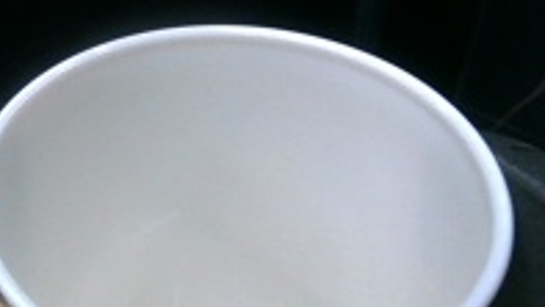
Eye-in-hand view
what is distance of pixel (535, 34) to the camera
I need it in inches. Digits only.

58

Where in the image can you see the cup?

(239, 230)

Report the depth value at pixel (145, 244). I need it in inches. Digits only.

5

